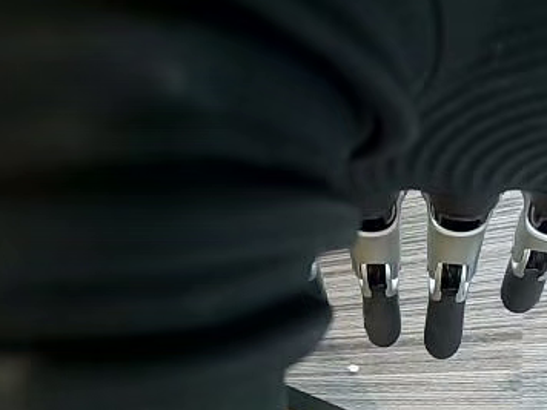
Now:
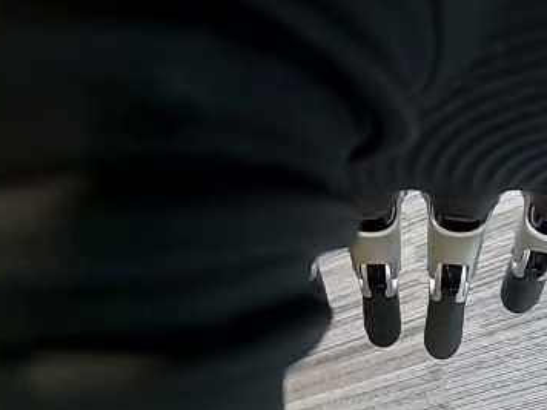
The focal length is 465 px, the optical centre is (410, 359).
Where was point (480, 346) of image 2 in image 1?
out of view
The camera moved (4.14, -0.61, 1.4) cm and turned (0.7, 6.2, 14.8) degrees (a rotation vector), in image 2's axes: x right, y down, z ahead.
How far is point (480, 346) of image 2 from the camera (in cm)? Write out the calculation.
Match in image 1: out of view, so can't triangulate
Depth by eye: about 59.1 cm
